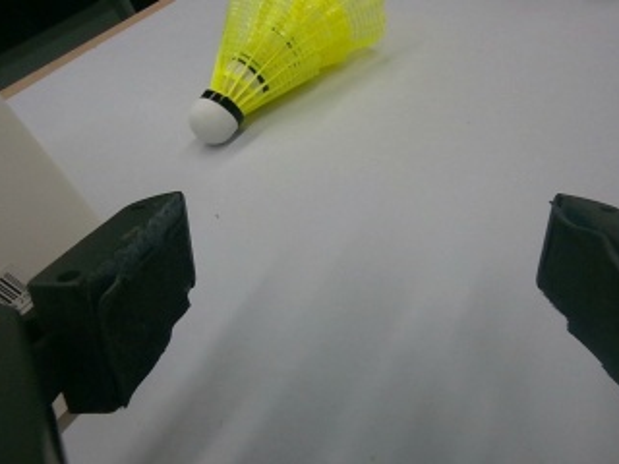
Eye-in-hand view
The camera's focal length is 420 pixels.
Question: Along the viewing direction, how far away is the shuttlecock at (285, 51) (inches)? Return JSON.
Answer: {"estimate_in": 9.5}

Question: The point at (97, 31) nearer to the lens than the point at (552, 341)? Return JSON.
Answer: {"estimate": false}

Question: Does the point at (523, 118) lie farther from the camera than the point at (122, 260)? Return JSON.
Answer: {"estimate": true}

